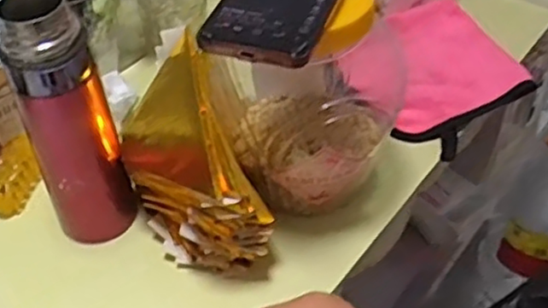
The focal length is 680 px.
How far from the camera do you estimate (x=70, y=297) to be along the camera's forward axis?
545 millimetres

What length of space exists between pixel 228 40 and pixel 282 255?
0.202 metres

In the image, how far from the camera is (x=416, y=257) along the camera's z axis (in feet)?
3.199

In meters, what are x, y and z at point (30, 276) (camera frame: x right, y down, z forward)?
(-0.206, 0.104, 0.561)

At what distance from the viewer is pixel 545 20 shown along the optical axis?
0.780 m

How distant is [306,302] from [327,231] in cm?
19.4

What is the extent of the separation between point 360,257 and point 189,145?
0.177m

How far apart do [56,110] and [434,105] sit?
0.357 meters

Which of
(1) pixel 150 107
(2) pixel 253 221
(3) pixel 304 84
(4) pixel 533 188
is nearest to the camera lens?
(2) pixel 253 221

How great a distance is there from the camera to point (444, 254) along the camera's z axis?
0.958m

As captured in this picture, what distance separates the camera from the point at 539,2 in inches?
30.69

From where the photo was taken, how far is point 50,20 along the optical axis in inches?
17.28

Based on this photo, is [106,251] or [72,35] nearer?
[72,35]

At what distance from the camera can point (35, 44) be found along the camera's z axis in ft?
1.459

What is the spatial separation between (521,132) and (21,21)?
31.25 inches

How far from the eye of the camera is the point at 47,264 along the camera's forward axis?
0.566 metres

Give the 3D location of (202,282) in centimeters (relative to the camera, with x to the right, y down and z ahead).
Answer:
(-5.6, 10.2, 53.2)

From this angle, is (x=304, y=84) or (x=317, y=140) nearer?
(x=317, y=140)

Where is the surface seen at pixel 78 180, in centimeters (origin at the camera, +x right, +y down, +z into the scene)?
(-15.1, 2.0, 51.3)

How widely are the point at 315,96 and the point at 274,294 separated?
197 millimetres

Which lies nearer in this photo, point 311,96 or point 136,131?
point 136,131

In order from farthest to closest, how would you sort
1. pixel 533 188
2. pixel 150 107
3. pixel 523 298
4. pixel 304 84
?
pixel 533 188, pixel 523 298, pixel 304 84, pixel 150 107

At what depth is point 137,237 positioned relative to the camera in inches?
22.10
